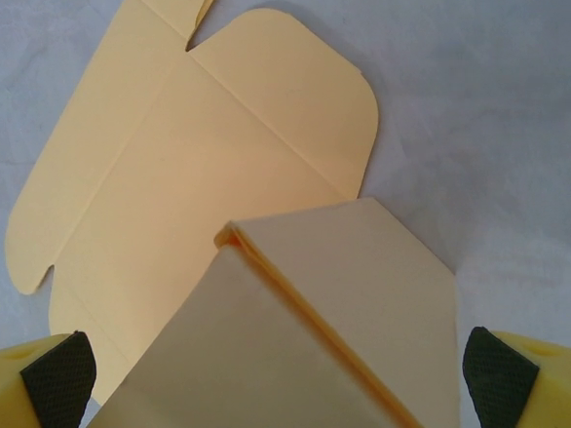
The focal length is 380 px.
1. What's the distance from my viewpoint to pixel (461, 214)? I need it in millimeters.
Around 133 mm
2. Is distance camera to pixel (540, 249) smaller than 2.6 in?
No
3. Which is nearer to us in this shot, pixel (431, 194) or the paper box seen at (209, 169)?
Pixel (431, 194)
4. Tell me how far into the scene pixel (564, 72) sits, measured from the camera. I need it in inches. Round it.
Around 5 in
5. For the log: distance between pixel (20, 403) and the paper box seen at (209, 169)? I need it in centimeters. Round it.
Around 12 cm
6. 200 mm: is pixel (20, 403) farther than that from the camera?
No
